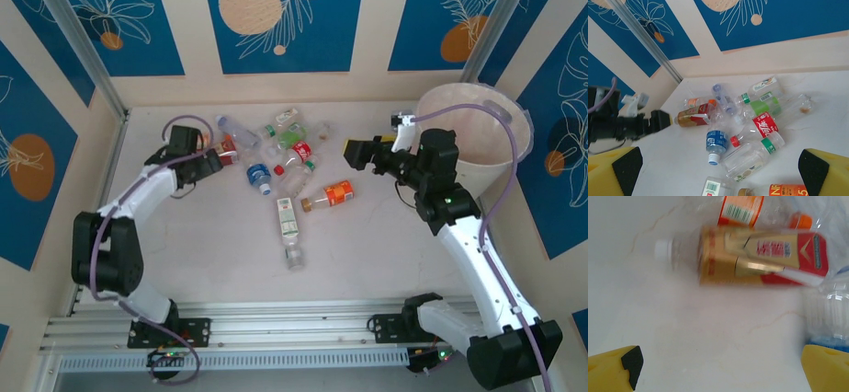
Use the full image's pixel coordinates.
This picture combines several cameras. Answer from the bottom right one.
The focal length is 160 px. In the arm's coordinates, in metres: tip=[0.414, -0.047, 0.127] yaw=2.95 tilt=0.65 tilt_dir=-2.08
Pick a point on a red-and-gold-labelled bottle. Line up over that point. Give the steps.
Red-and-gold-labelled bottle: pixel (763, 257)
Going straight down, the gripper lands at: (701, 336)
Offset right in the image ≈ 0.051 m
Offset up in the image ≈ 0.077 m
Image right, in the arm's axes = (cos(yaw), sin(yaw)) = (cos(2.95), sin(2.95)) = (-0.982, 0.190)
Image up, in the arm's axes = (-sin(yaw), cos(yaw)) = (-0.190, -0.982)
Move = offset right · image right + offset up · image up = 0.051 · (-0.982, 0.190) + 0.077 · (-0.190, -0.982) = (-0.065, -0.066) m
Target = tip + move = (0.414, -0.047) + (-0.065, -0.066) = (0.349, -0.113) m
Length of the move = √((-0.065)² + (-0.066)²) = 0.093 m
Lined up to begin with (within 0.02 m)? 0.093 ≥ 0.02, so no
